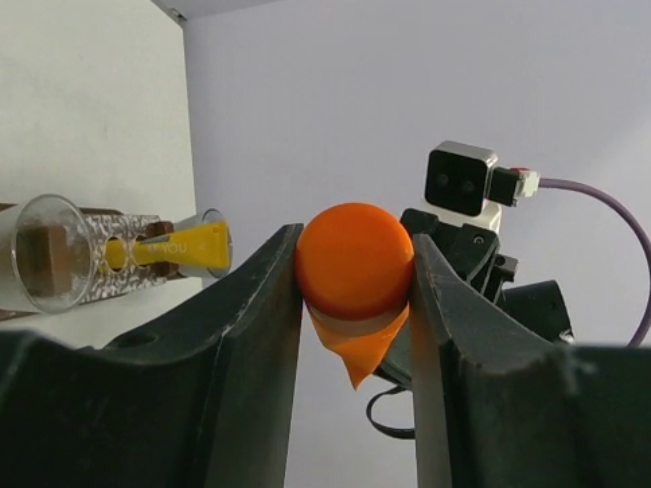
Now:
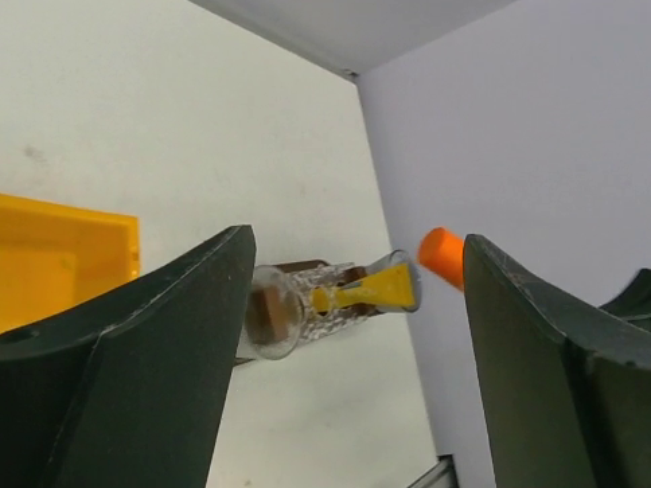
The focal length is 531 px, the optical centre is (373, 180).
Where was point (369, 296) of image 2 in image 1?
[175, 253]
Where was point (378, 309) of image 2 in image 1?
[180, 272]
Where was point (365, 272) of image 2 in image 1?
[172, 227]
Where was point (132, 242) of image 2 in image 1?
out of view
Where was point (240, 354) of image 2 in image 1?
[6, 304]
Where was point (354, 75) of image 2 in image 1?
[181, 18]
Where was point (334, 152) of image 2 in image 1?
[147, 94]
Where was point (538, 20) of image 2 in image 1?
[384, 7]
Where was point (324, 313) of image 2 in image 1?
[118, 269]
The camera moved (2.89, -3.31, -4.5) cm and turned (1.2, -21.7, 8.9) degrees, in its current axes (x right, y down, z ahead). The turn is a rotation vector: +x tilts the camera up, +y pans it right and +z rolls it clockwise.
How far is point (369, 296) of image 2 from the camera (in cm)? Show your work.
Same point in image 1: (175, 253)
Lens distortion: small
Corrected for the turn = (175, 253) rotated by (-1.2, 21.7, -8.9) degrees = (397, 273)
Parallax in x = 397 - 369 = 28 px
Pixels from centre = 397 - 373 = 24 px
Depth = (focal length · move right - pixels from centre · move ahead) / parallax = (531 · 2.89 - 24 · (-4.5)) / 28 = (1534.59 - (-108)) / 28 = 1642.59 / 28 = 58.7 cm
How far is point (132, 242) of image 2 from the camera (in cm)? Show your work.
Same point in image 1: out of view, so can't triangulate
Depth ≈ 43.0 cm
